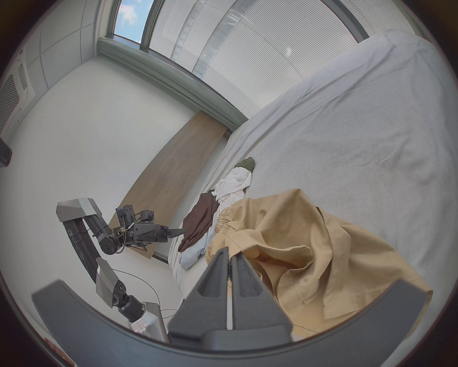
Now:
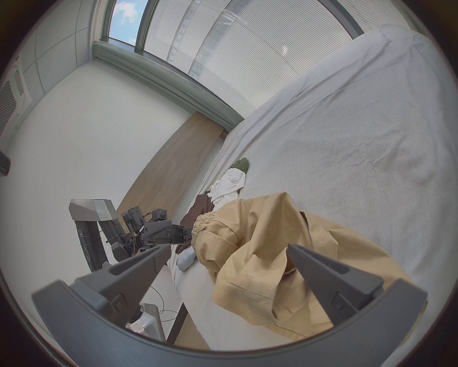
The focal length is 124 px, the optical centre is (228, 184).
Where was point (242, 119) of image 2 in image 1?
[246, 119]
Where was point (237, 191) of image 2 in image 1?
[243, 190]
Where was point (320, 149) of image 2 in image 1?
[327, 150]
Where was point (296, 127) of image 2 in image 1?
[303, 128]
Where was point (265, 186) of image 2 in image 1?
[272, 184]
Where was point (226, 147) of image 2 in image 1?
[230, 146]
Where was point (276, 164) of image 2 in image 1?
[283, 163]
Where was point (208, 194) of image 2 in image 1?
[212, 193]
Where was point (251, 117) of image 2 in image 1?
[255, 117]
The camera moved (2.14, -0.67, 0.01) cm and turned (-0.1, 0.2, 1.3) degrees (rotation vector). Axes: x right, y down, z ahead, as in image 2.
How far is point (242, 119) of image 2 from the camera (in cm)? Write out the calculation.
Same point in image 1: (246, 119)
Lens distortion: small
Corrected for the turn = (246, 119) rotated by (0.1, -0.2, -1.3) degrees = (244, 118)
Parallax in x = 244 - 242 = 2 px, too small to triangulate
Depth by eye ≈ 123.4 cm
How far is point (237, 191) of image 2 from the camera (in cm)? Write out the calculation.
Same point in image 1: (243, 190)
Lens distortion: small
Corrected for the turn = (243, 190) rotated by (0.1, -0.2, -1.3) degrees = (243, 189)
Parallax in x = 243 - 237 = 6 px, too small to triangulate
Depth by eye ≈ 45.9 cm
